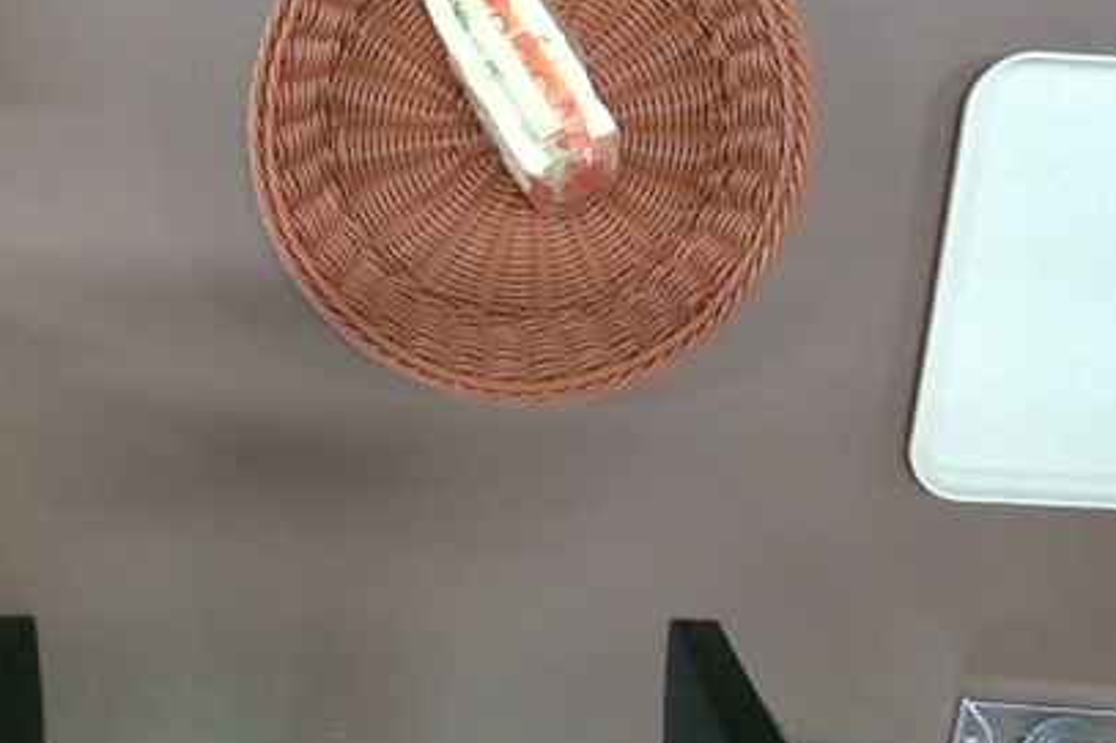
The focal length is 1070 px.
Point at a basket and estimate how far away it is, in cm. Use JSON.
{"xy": [407, 231], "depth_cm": 61.0}
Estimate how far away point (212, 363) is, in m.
0.64
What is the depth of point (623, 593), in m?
0.67
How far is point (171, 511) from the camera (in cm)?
66.7
